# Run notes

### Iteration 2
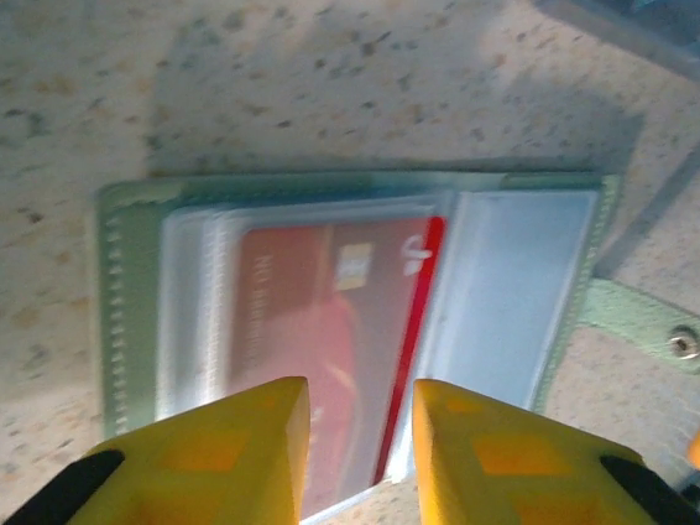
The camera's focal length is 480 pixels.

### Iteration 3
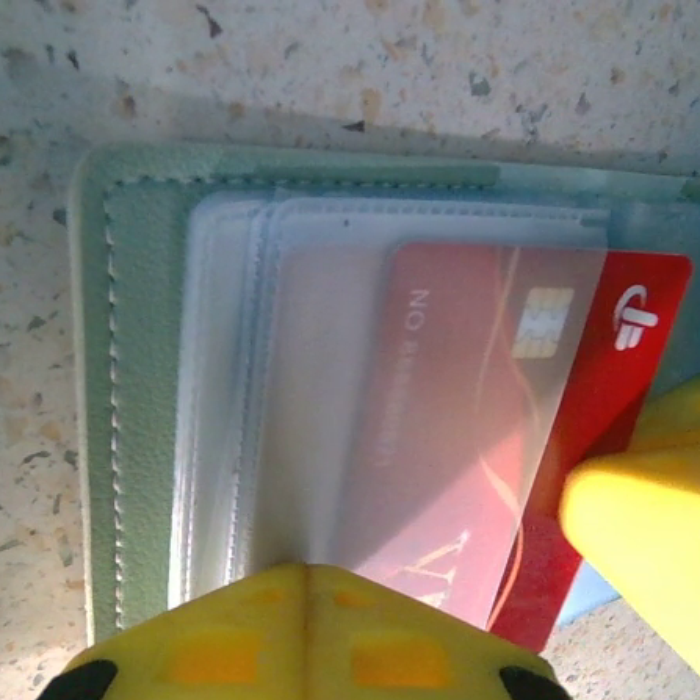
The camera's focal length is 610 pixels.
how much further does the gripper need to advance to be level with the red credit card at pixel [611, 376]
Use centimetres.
Around 2.2 cm forward.
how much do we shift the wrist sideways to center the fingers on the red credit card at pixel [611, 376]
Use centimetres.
Close to 5.0 cm to the right.
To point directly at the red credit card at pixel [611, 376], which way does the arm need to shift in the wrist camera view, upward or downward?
Move up in the image.
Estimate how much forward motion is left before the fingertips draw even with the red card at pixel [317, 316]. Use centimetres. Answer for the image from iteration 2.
About 1.8 cm, forward only.
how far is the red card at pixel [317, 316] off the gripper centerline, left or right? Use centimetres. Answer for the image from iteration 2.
It comes to 1.0 cm to the left.
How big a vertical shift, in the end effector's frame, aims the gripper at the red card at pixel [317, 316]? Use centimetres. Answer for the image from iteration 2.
About 0.7 cm up.
